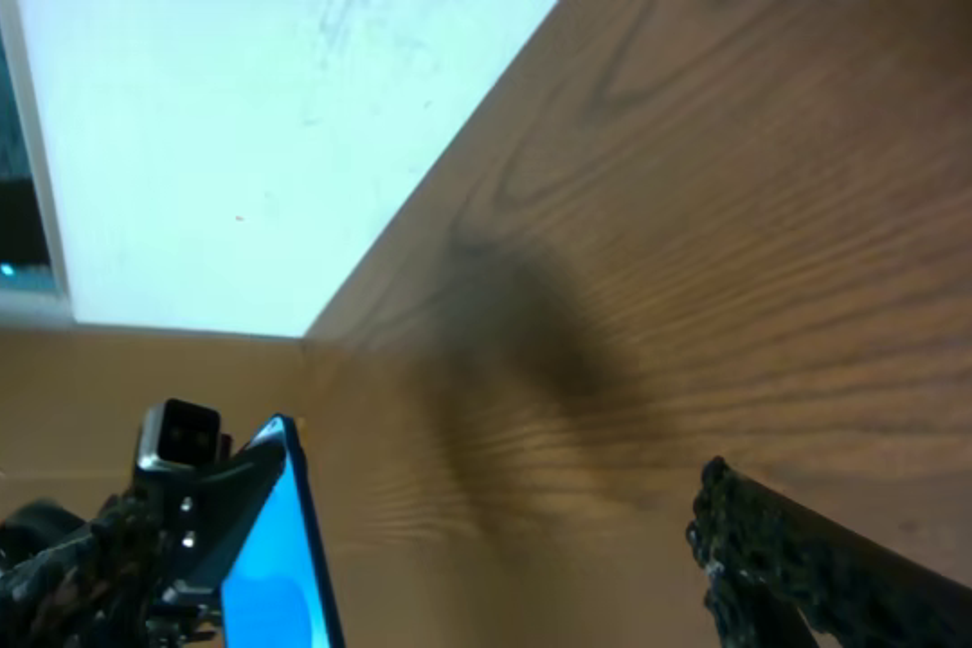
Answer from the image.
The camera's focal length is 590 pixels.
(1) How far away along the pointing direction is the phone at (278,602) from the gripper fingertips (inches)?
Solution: Around 4.5 in forward.
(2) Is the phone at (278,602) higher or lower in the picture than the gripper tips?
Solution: In the picture, the phone at (278,602) appears lower than the gripper tips.
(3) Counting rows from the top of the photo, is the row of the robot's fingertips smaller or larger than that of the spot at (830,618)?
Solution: The row number is smaller for the robot's fingertips.
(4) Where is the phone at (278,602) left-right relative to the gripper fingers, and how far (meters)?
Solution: Estimate: 0.057 m to the left.
